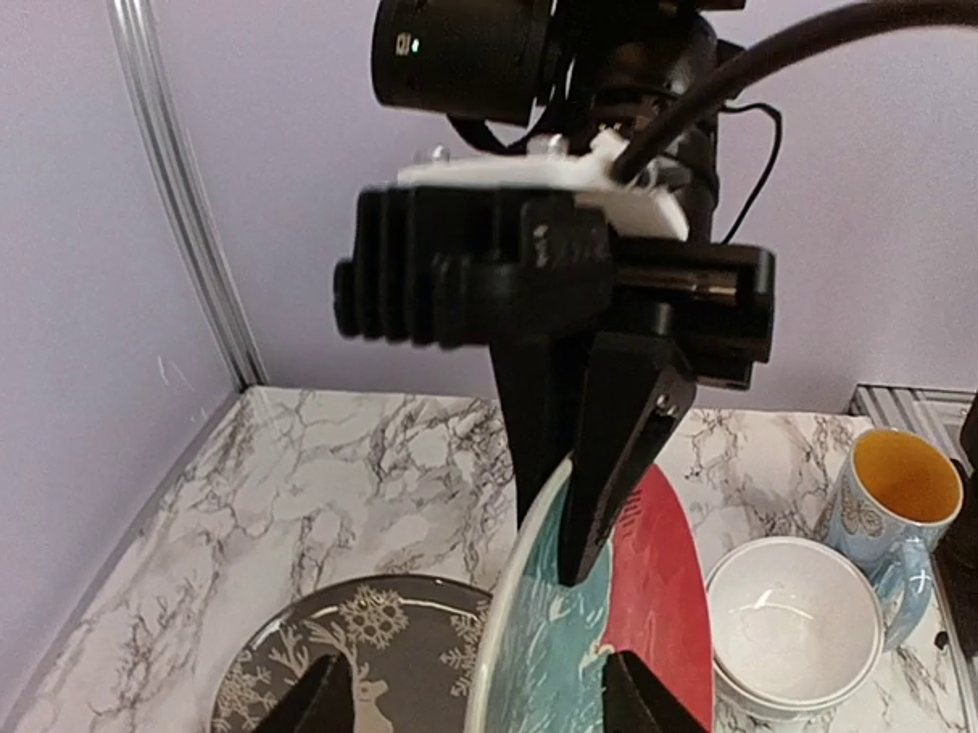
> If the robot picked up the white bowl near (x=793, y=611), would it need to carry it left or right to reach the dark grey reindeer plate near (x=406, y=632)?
left
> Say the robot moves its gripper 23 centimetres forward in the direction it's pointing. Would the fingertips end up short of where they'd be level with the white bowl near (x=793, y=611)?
no
